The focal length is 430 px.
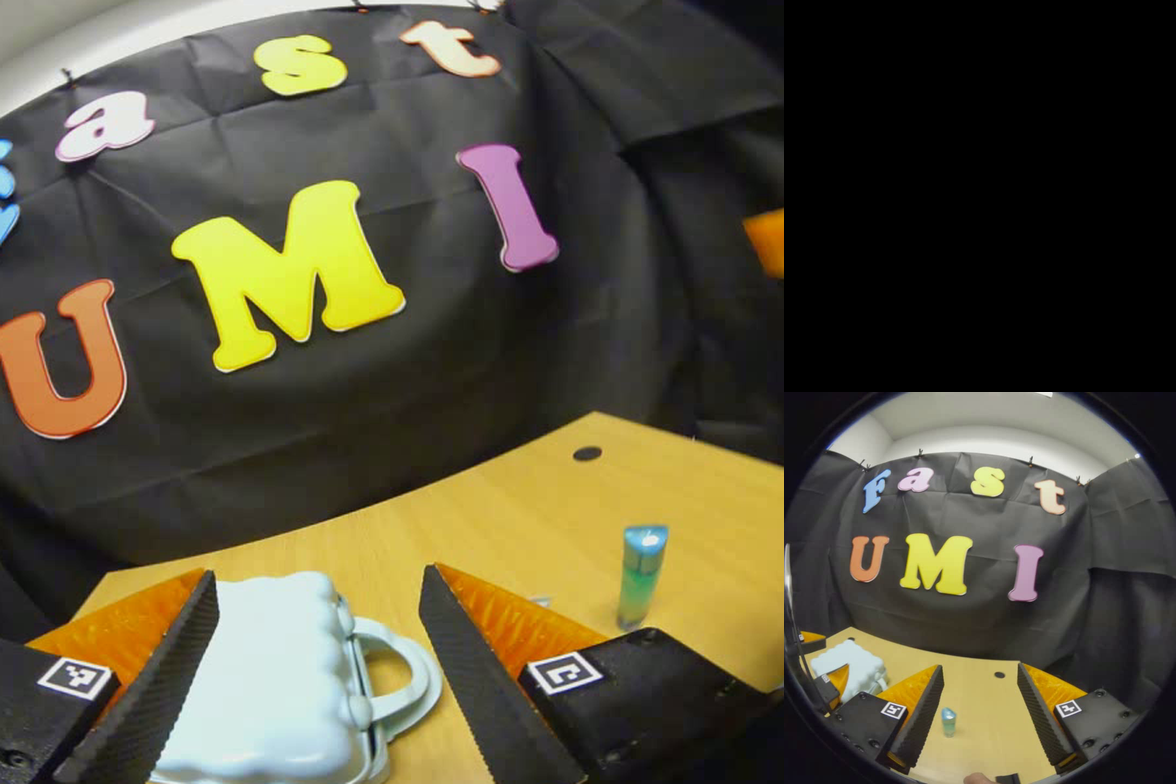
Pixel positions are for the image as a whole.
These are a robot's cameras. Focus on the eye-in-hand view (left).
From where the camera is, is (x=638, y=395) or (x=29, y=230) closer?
(x=29, y=230)

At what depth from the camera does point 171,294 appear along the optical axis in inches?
24.20

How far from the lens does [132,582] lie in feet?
1.921

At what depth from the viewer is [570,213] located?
0.754 metres

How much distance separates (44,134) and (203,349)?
0.741 meters

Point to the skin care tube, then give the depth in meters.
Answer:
[641, 574], 0.261 meters

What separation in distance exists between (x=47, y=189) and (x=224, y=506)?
821mm

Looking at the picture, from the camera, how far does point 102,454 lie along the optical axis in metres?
0.608

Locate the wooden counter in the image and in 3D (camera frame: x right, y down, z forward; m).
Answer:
[537,511], at (0.212, 0.188, 0.552)

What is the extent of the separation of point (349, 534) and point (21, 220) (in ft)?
3.120

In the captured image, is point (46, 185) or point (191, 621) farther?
point (46, 185)

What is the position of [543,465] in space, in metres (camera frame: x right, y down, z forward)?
(0.263, 0.138, 0.676)

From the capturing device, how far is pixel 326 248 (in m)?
0.654

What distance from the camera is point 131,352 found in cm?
60.8

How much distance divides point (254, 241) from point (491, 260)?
0.416 meters

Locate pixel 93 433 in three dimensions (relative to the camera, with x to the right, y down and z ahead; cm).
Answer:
(-52.4, 8.4, 60.2)

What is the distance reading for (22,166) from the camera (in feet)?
1.664

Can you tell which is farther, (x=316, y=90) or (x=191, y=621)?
(x=316, y=90)

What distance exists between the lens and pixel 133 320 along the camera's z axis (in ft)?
1.984
